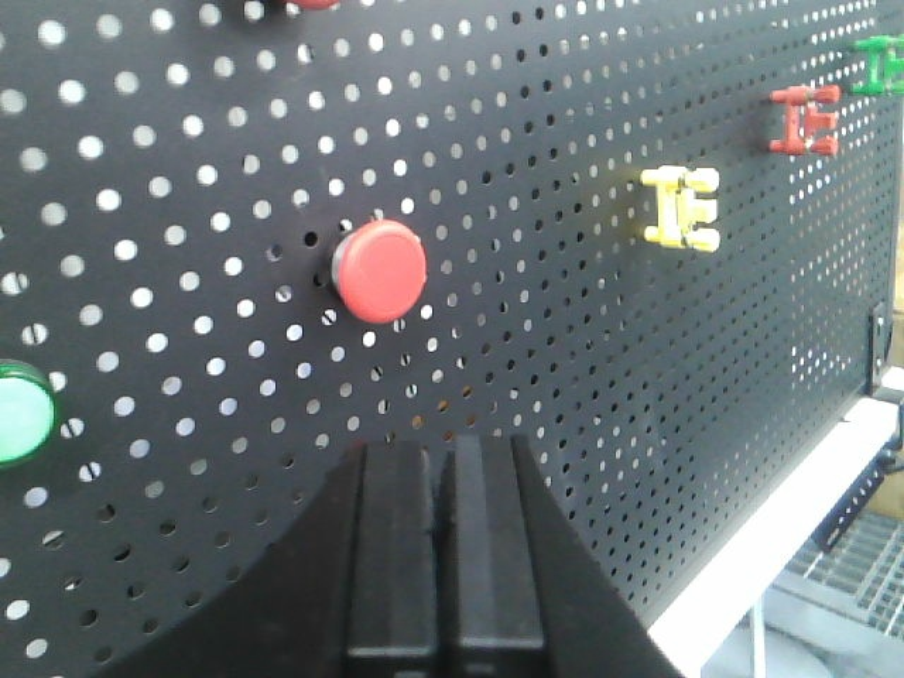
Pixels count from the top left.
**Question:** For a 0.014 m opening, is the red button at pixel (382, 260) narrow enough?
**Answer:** no

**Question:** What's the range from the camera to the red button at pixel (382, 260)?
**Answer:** ~0.251 m

